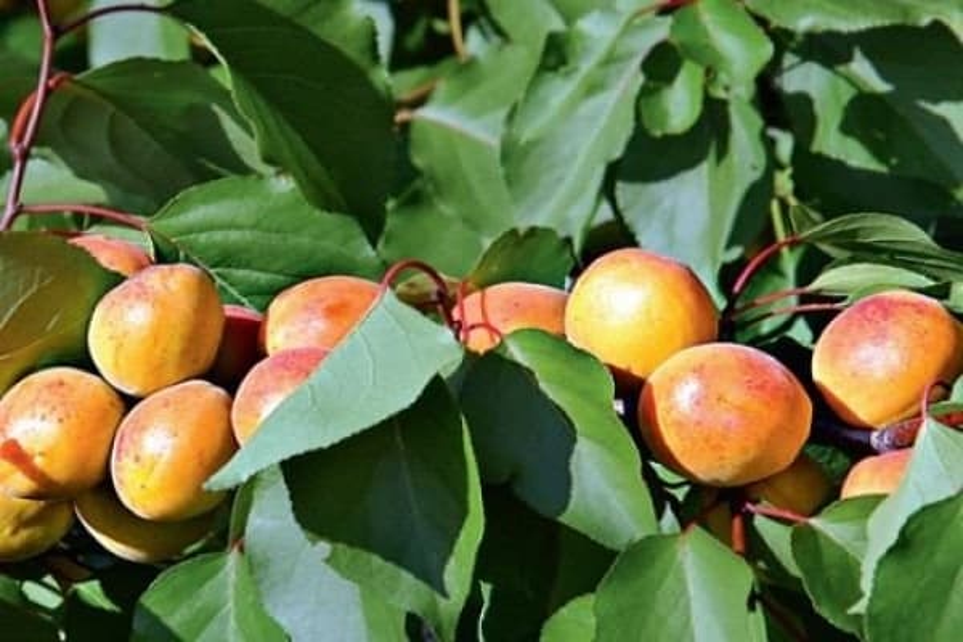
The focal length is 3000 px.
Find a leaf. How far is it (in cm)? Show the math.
Pixel: (349, 387)
Edge pixels: (211, 487), (438, 326)
Apparent span = √((438 − 211)² + (487 − 326)²) = 278 px
Physical span ≈ 7.1 cm
Distance = focal length × physical span ÷ apparent span = 3000 × 7.1 ÷ 278 = 76.6 cm
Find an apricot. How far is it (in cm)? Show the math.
Pixel: (724, 414)
Edge pixels: (639, 406), (809, 422)
Apparent span = √((809 − 639)² + (422 − 406)²) = 171 px
Physical span ≈ 4.5 cm
Distance = focal length × physical span ÷ apparent span = 3000 × 4.5 ÷ 171 = 78.9 cm
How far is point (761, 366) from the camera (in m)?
0.80
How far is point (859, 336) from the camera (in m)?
0.81
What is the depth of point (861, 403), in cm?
81.1
